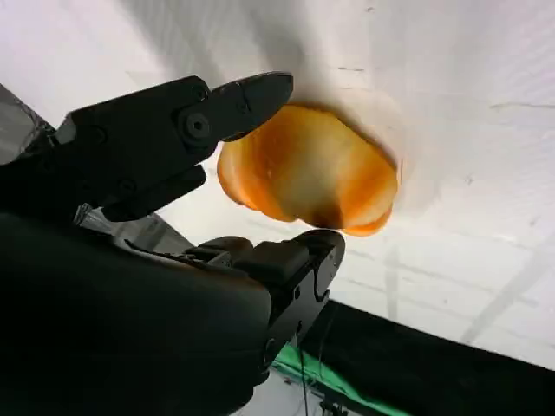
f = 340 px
[INFO] depth of pixel 313,14 (centimeters): 12.9
[INFO] pixel 471,46 depth estimate (centimeters): 11.3
[INFO] pixel 312,33 range from camera (centimeters): 13.6
[INFO] pixel 400,397 depth estimate (centimeters): 67.8
[INFO] camera depth of pixel 317,47 (centimeters): 14.0
[INFO] dist pixel 400,397 to pixel 301,64 (centimeters): 72.6
